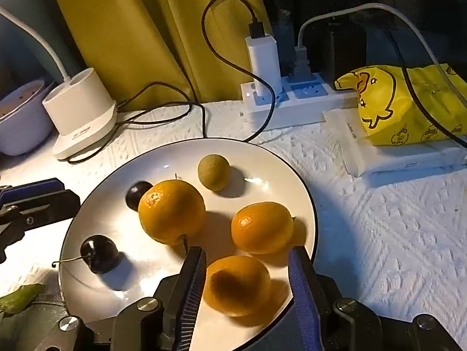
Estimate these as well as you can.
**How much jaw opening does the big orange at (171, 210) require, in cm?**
About 4.3 cm.

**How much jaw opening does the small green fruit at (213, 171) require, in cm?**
About 2.8 cm.

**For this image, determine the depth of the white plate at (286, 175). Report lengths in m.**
About 0.185 m.

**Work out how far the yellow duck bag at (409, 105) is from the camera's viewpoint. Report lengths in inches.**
About 6.6 in.

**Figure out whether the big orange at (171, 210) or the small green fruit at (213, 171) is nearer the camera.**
The big orange.

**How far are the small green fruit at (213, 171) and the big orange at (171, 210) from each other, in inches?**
About 2.1 in.

